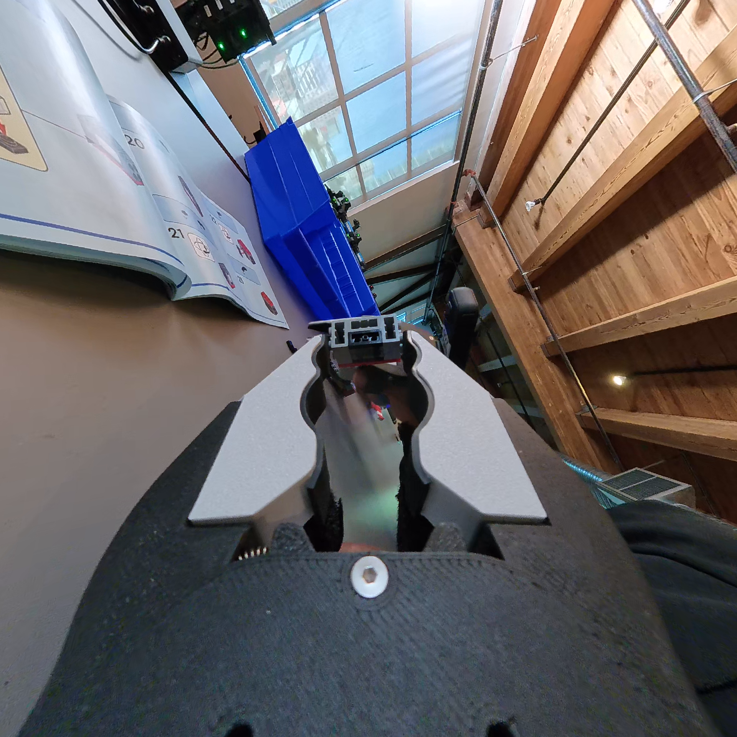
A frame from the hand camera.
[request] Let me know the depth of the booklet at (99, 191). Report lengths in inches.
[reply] Around 4.6 in.
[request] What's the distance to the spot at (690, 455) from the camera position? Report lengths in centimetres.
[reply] Around 334.9 cm.
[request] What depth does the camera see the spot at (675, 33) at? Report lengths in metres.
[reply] Around 2.038 m.
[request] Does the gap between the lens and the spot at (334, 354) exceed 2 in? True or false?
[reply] True.
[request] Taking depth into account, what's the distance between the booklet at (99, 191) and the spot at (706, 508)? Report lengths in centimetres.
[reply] Around 528.5 cm.
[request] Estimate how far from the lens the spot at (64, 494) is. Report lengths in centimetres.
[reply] Around 8.6 cm.
